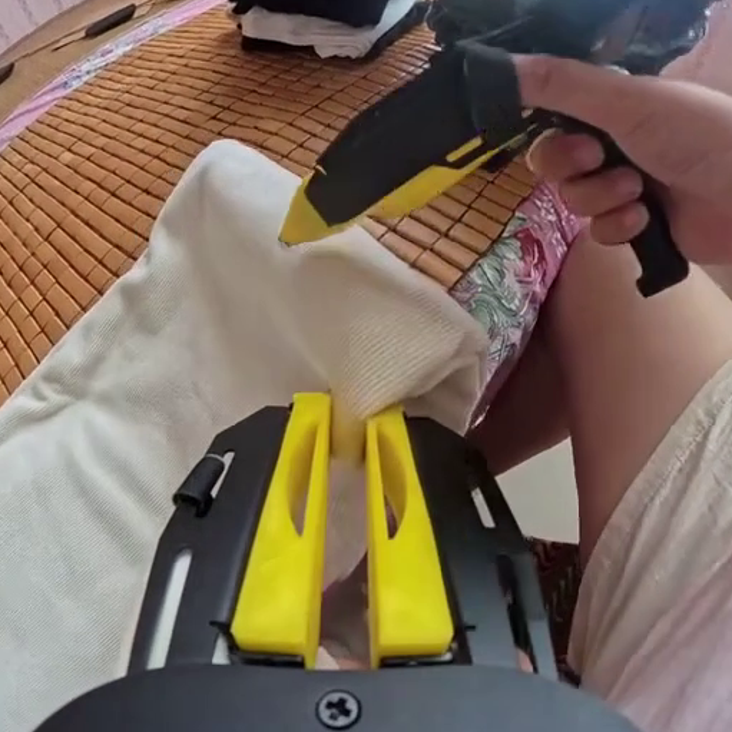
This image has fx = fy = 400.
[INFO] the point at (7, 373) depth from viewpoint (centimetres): 39
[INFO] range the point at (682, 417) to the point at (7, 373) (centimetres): 70
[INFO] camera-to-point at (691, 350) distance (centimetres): 27
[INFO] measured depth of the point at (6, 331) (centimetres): 41
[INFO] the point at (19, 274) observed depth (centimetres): 44
